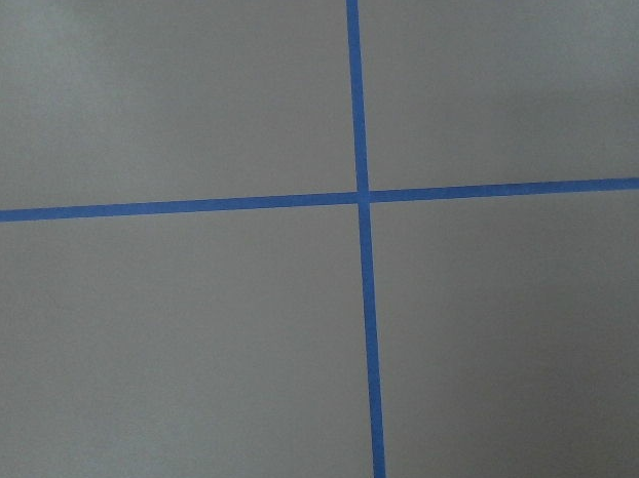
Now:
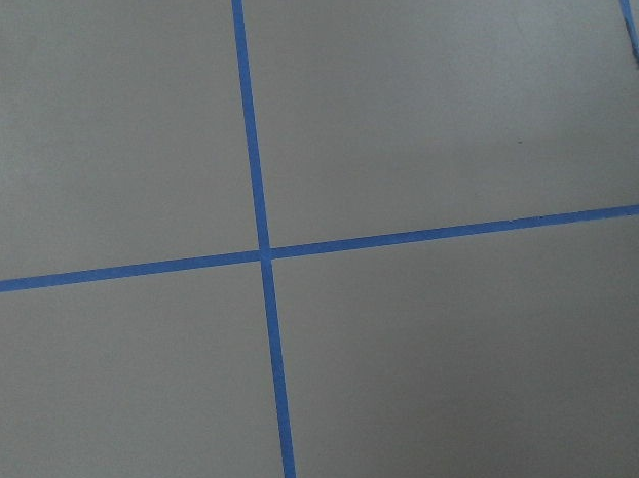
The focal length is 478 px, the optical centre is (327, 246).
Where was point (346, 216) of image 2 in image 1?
[455, 161]
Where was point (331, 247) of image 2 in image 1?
[435, 194]
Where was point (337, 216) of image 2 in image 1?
[445, 161]
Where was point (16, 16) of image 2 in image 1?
out of view
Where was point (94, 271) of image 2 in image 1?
[188, 202]
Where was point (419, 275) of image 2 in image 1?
[531, 231]
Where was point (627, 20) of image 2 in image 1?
out of view
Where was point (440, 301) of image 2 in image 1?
[551, 261]
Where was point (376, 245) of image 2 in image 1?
[485, 195]
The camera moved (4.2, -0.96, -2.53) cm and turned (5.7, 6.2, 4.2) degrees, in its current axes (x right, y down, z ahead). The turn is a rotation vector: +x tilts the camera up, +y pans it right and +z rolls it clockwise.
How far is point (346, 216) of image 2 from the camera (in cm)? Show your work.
In image 1: (455, 161)
Lens distortion: small
With the camera's turn undone = (455, 161) rotated by (-5.7, -6.2, -4.2) degrees = (395, 204)
Parallax in x = 395 - 346 = 49 px
Pixels from centre = 395 - 327 = 68 px
Depth = (focal length * move right - pixels from centre * move ahead) / parallax = (478 * 4.2 - 68 * (-2.53)) / 49 = (2007.6 - (-172.04)) / 49 = 2179.64 / 49 = 44.5 cm
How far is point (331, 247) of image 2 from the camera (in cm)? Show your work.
In image 1: (435, 194)
Lens distortion: small
With the camera's turn undone = (435, 194) rotated by (-5.7, -6.2, -4.2) degrees = (379, 237)
Parallax in x = 379 - 331 = 48 px
Pixels from centre = 379 - 327 = 52 px
Depth = (focal length * move right - pixels from centre * move ahead) / parallax = (478 * 4.2 - 52 * (-2.53)) / 48 = (2007.6 - (-131.56)) / 48 = 2139.16 / 48 = 44.6 cm
